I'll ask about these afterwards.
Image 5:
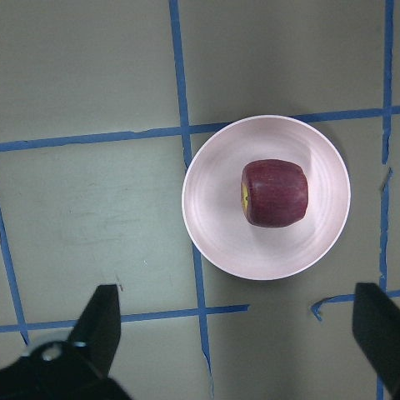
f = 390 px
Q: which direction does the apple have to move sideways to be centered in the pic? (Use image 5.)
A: Left
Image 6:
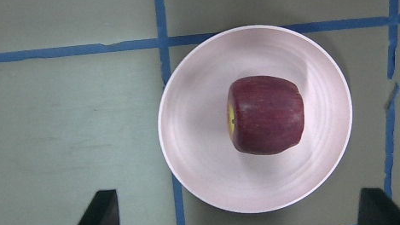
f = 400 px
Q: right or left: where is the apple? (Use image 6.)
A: Right
